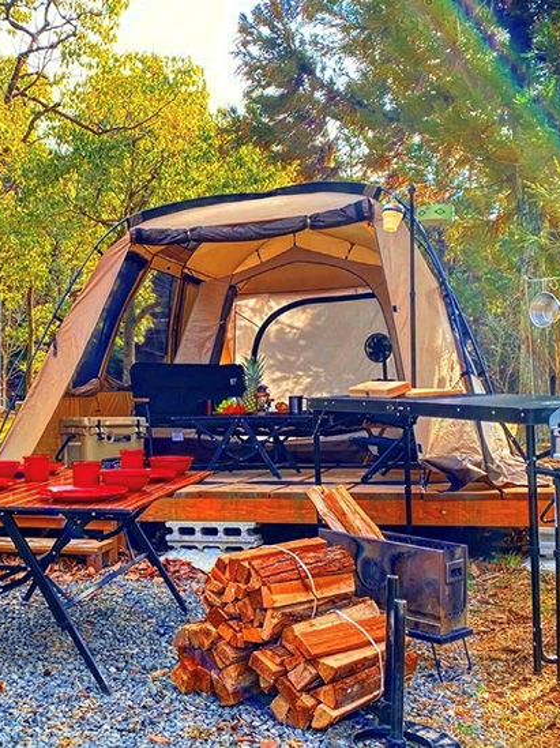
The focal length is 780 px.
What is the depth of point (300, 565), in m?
2.535
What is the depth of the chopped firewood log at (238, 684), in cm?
249.2
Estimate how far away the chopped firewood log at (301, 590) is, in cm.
249.4
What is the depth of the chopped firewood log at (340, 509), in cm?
299.0
